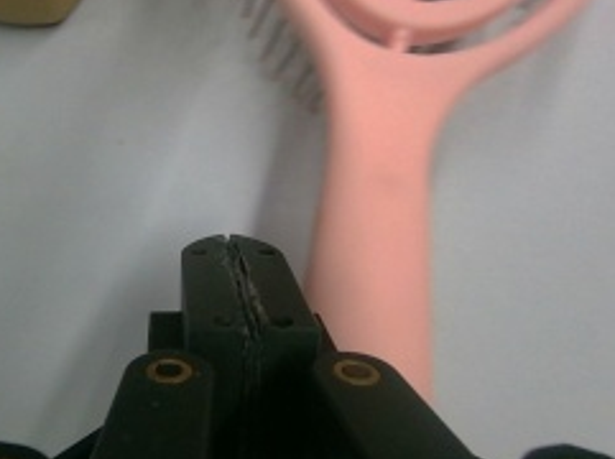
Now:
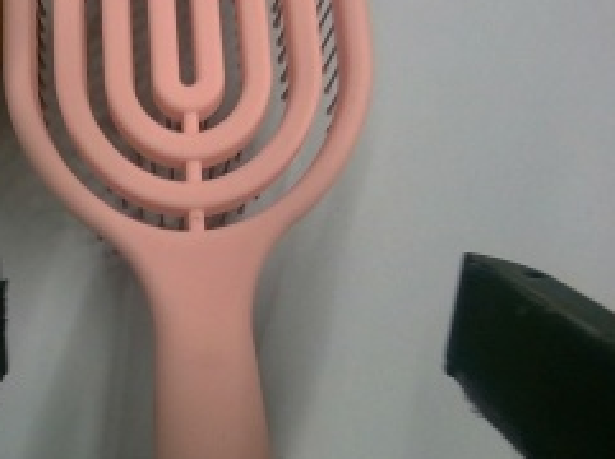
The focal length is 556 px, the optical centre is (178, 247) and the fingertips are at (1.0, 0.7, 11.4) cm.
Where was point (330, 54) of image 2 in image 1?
out of view
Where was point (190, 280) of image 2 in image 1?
[381, 98]
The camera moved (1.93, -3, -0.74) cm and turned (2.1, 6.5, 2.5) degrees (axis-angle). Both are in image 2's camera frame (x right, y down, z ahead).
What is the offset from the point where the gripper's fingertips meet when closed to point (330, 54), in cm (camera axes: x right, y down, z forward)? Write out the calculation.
Match in image 1: out of view, so can't triangulate
Estimated depth ≈ 12.1 cm
Right of the camera = (x - centre x) · depth / focal length = (330 - 178) · 12.1 / 556 = 3.3 cm
Down from the camera = (y - centre y) · depth / focal length = (54 - 247) · 12.1 / 556 = -4.2 cm
Offset = (right, down, depth) - fingertips = (3.3, -4.2, 12.1) - (1.0, 0.7, 11.4) = (2.3, -4.9, 0.7) cm
Between the fingers? no
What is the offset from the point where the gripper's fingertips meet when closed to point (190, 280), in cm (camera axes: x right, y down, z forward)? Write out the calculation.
Match in image 1: (381, 98)
Lens distortion: small
Without the rotation = (381, 98) rotated by (-2.1, -6.5, -2.5) degrees = (305, 117)
Shift in y = 117 - 280 = -163 px
Pixels from centre = 117 - 247 = -130 px
Depth = (focal length · move down - pixels from centre · move ahead) / shift = (556 · (-3) - (-130) · (-0.74)) / (-163) = (-1668 - 96.2) / (-163) = -1764.2 / (-163) = 10.8 cm
Right of the camera = (x - centre x) · depth / focal length = (190 - 178) · 10.8 / 556 = 0.2 cm
Down from the camera = (y - centre y) · depth / focal length = (280 - 247) · 10.8 / 556 = 0.6 cm
Offset = (right, down, depth) - fingertips = (0.2, 0.6, 10.8) - (1.0, 0.7, 11.4) = (-0.8, -0.1, -0.6) cm
Between the fingers? yes
